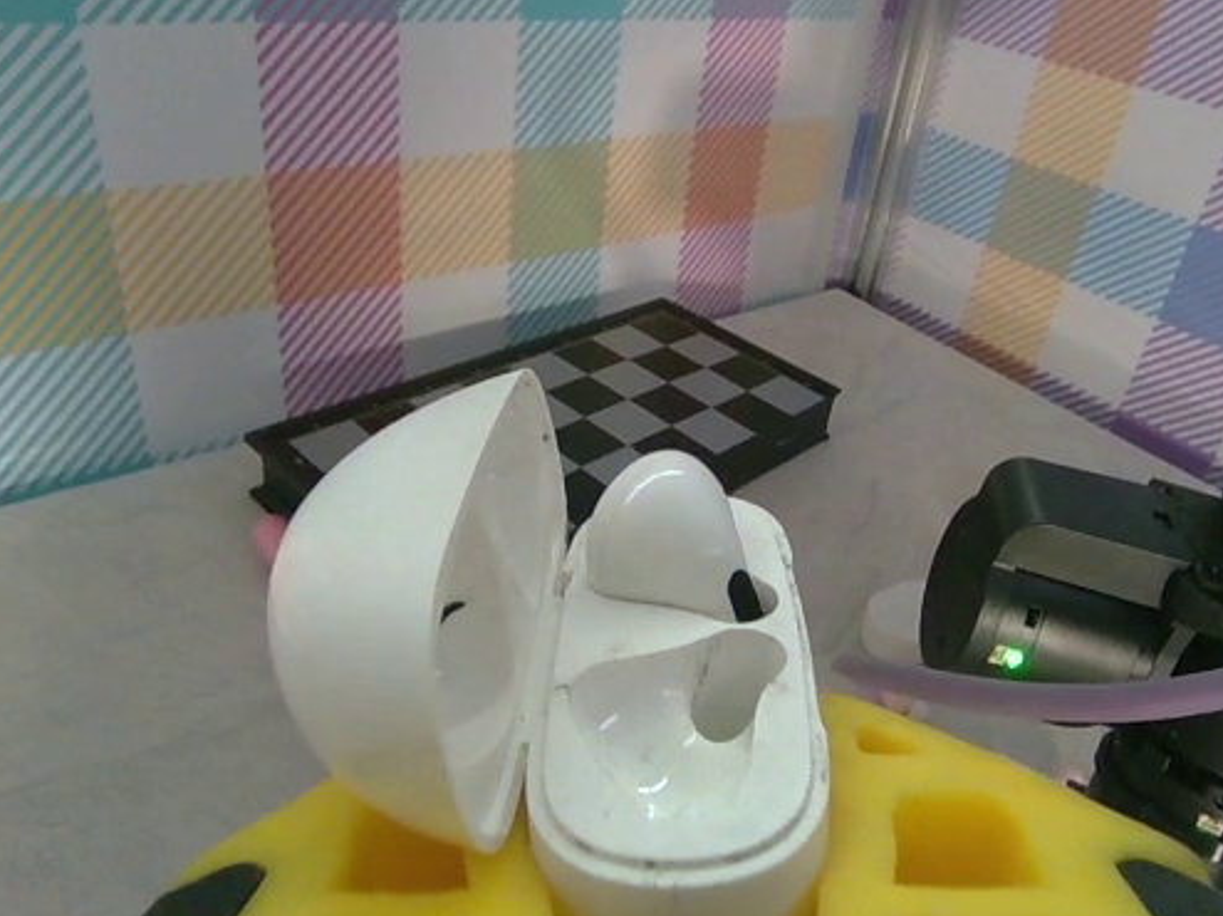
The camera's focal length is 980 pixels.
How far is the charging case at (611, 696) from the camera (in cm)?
6.3
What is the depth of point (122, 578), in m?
0.51
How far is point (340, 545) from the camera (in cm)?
5.9
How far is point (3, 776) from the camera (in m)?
0.40
